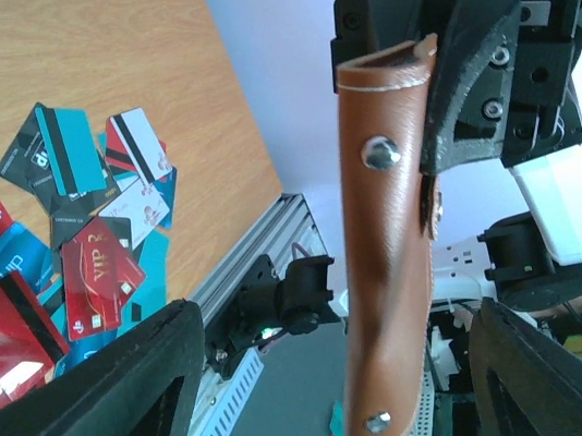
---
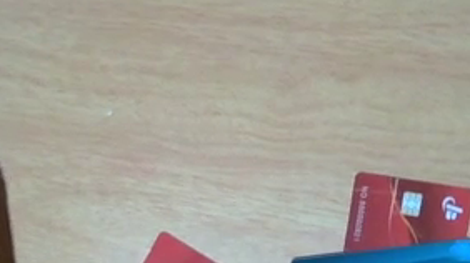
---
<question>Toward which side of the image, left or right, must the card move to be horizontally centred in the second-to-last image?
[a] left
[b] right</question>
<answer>b</answer>
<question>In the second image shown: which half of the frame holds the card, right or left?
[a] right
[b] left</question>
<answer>a</answer>
